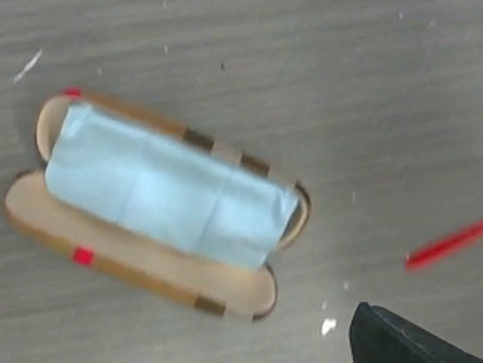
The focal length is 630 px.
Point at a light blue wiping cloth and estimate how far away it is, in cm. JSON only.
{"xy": [116, 169], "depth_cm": 35.3}
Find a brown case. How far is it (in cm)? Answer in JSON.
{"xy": [212, 286], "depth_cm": 34.2}
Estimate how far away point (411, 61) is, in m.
0.398
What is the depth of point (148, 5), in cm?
38.2
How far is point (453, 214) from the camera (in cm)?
40.0
